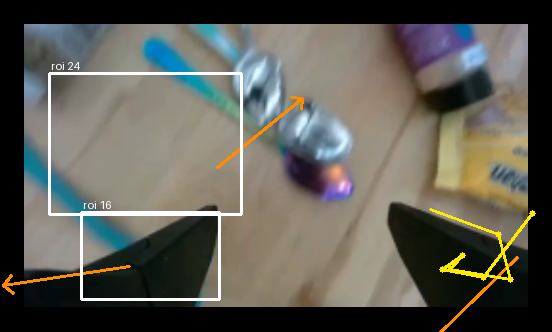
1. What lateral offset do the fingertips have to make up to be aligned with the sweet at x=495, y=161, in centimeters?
right by 15.9
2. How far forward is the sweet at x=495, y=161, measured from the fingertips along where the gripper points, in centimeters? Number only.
9.1
